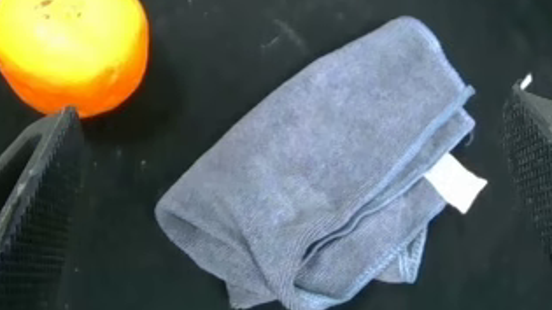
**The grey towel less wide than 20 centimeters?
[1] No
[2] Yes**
[2] Yes

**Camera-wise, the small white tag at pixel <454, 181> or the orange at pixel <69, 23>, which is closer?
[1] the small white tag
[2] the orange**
[2] the orange

